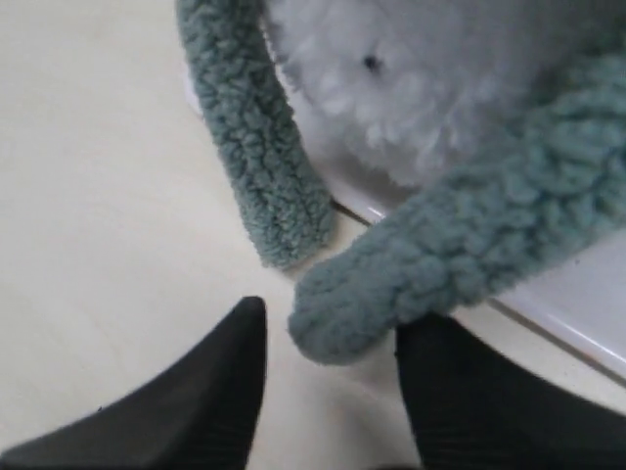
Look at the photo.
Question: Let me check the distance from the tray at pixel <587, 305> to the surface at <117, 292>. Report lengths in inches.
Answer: I get 6.9 inches.

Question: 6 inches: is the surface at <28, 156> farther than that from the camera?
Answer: yes

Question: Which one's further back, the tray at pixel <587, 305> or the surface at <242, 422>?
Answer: The tray at pixel <587, 305> is farther.

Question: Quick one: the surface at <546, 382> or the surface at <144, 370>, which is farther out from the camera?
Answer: The surface at <144, 370> is further away.

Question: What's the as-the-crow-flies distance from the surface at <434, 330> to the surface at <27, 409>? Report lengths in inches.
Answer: My estimate is 7.4 inches.

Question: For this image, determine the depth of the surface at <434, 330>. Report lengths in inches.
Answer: Somewhere near 3.7 inches.

